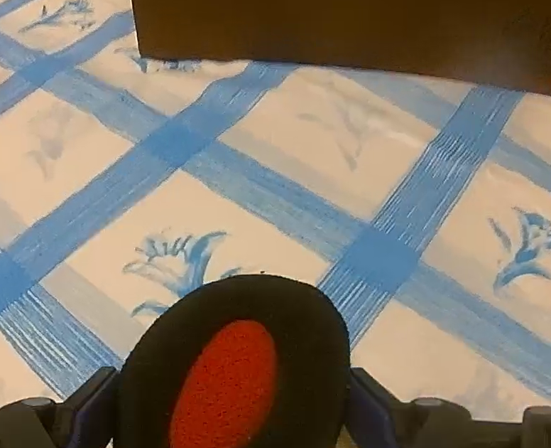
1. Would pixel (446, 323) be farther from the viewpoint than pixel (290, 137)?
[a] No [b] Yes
a
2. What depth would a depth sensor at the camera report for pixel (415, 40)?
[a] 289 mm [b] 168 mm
a
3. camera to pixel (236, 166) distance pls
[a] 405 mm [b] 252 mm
b
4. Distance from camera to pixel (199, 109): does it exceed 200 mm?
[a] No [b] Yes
b
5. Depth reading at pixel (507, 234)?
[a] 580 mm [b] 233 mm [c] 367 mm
b
